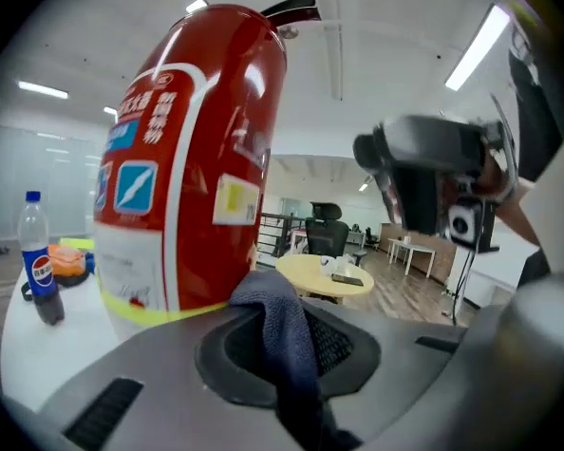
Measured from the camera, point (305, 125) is 2.471 meters away.
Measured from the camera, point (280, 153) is 2.673 meters away.
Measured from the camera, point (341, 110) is 2.219 meters away.
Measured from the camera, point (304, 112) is 2.435 meters away.
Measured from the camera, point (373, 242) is 4.596 meters away.
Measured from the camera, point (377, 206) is 4.409 meters away.
